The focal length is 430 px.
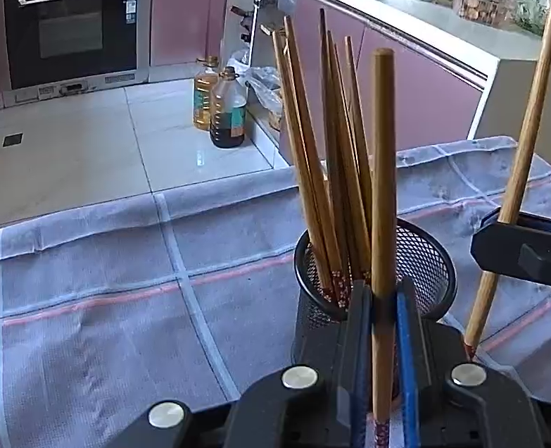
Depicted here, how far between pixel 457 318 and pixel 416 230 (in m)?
0.11

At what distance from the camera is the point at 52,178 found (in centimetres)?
162.5

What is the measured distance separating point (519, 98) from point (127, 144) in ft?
5.31

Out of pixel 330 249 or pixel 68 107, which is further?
pixel 68 107

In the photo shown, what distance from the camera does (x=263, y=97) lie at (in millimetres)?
1719

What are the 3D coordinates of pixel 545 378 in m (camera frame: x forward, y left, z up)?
(0.261, -0.191, -0.121)

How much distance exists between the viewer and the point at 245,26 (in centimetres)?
179.6

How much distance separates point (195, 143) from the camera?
74.98 inches

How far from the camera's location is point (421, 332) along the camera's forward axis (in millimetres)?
92

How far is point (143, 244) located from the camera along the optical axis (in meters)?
0.35

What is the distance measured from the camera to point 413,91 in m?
0.87

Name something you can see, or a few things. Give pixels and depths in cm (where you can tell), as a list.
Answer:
- black mesh cup (426, 262)
- upright chopstick (383, 220): 11.4 cm
- plaid cloth (60, 290): 30.8 cm

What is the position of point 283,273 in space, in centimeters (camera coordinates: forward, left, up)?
(34.7, -0.6, -4.0)

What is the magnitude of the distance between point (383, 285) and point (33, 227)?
336 millimetres

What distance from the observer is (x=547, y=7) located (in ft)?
2.85

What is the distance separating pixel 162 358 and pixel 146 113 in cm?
200.4

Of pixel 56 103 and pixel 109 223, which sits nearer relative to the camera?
pixel 109 223

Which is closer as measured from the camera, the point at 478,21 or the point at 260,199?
the point at 260,199
